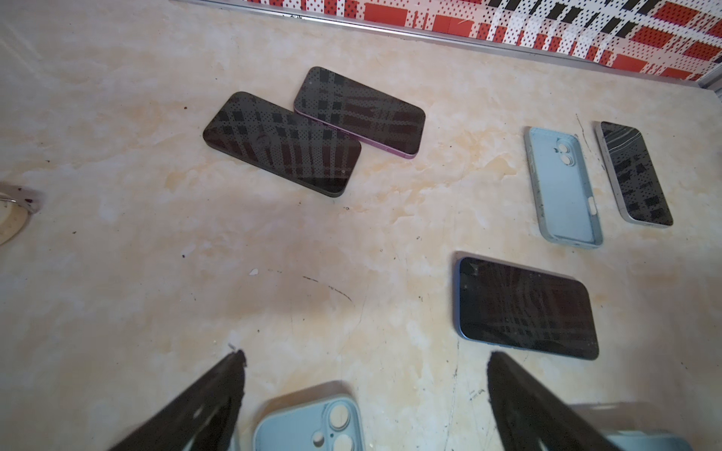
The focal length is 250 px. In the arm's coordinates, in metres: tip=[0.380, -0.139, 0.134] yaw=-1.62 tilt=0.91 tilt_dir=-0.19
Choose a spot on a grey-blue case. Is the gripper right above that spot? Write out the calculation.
Grey-blue case: pixel (568, 215)
Spot straight below the gripper: (336, 359)
Error right in the picture ~ 0.266 m
Error up in the picture ~ 0.139 m
Picture right, in the arm's axes = (cos(yaw), sin(yaw)) = (cos(-1.62), sin(-1.62)) = (-0.049, -0.999)
Picture up, in the arm's axes = (-sin(yaw), cos(yaw)) = (0.999, -0.049)
Move = error right * picture right + error up * picture up = 0.266 * (-0.049, -0.999) + 0.139 * (0.999, -0.049) = (0.126, -0.273) m
Target = tip + move = (0.380, -0.139) + (0.126, -0.273) = (0.506, -0.412) m
Distance to move = sqrt(0.126**2 + (-0.273)**2) = 0.301 m
Lined up (within 0.02 m)? 0.301 >= 0.02, so no
